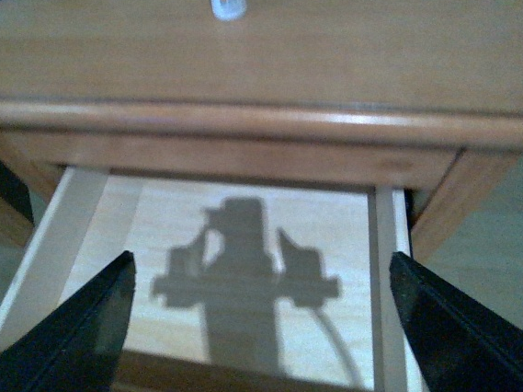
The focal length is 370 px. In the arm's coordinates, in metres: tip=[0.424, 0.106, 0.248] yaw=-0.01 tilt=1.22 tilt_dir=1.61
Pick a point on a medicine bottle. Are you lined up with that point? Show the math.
Medicine bottle: pixel (232, 0)
Going straight down, the gripper lands at: (273, 349)
Gap right in the image ≈ -0.015 m
Gap up in the image ≈ 0.253 m
Image right, in the arm's axes = (cos(yaw), sin(yaw)) = (cos(-0.01), sin(-0.01)) = (1.000, -0.010)
Image up, in the arm's axes = (-sin(yaw), cos(yaw)) = (0.010, 1.000)
Move = gap right × image right + gap up × image up = -0.015 × (1.000, -0.010) + 0.253 × (0.010, 1.000) = (-0.012, 0.253) m
Goal = tip + move = (0.424, 0.106) + (-0.012, 0.253) = (0.412, 0.359) m
Length of the move = √((-0.012)² + 0.253²) = 0.253 m
Lined up (within 0.02 m)? 0.253 ≥ 0.02, so no
